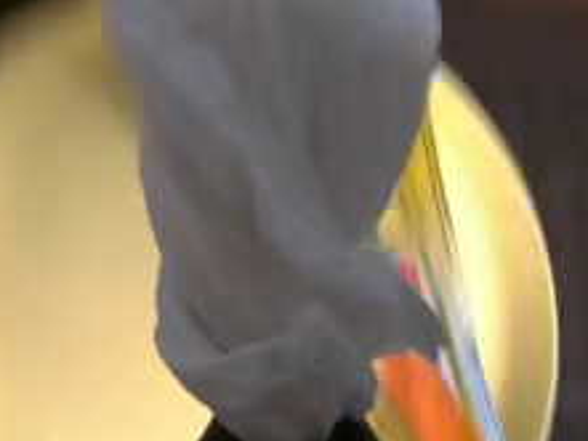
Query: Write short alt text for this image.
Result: Crumpled grey material held over a yellow dish on a dark surface.
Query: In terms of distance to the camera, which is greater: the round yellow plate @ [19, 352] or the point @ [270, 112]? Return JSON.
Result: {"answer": "round yellow plate"}
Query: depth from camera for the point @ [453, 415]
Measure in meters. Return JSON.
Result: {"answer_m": 0.240}
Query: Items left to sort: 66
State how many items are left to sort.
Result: 66 items
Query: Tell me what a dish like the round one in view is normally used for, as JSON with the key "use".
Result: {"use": "holding or serving food"}
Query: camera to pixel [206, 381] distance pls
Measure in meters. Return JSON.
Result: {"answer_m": 0.080}
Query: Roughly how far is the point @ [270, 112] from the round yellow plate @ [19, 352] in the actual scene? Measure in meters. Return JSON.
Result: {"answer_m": 0.166}
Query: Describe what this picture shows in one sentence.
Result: A blurry close-up shows a crumpled grey, cloth-like item in front of a round yellow dish, with a colourful item partly hidden behind it and a dark surface at the right.
